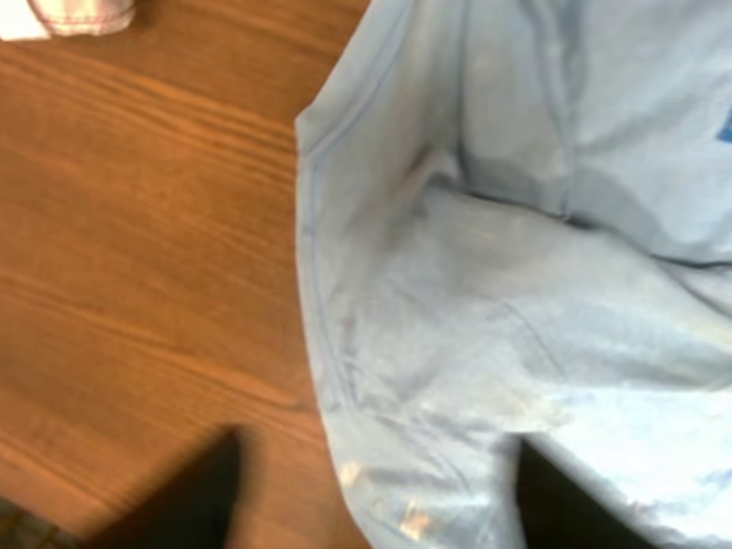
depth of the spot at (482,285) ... 10 in
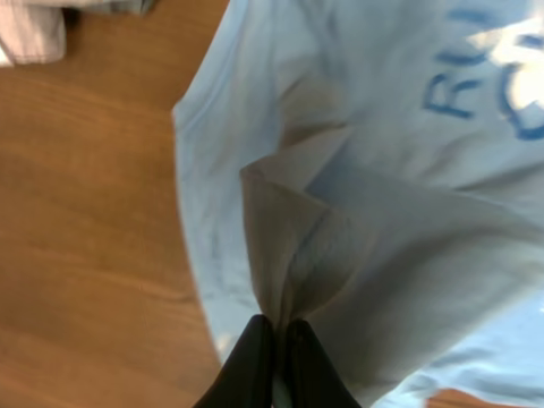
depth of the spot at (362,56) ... 10 in
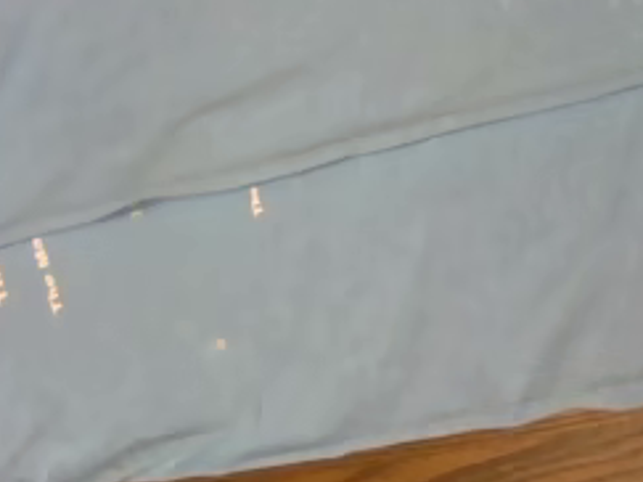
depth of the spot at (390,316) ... 14 in
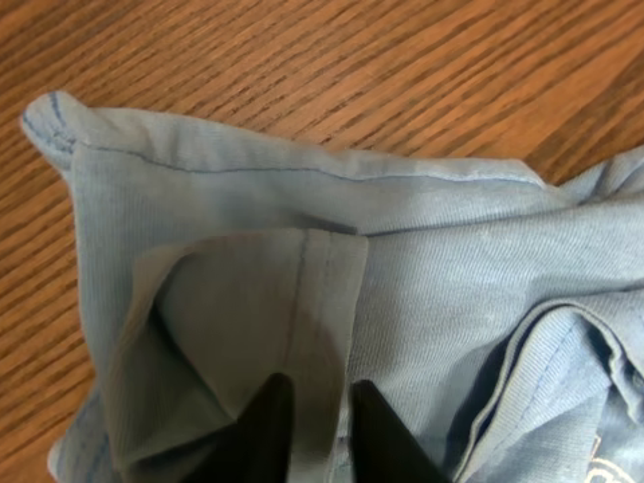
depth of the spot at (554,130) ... 5 in
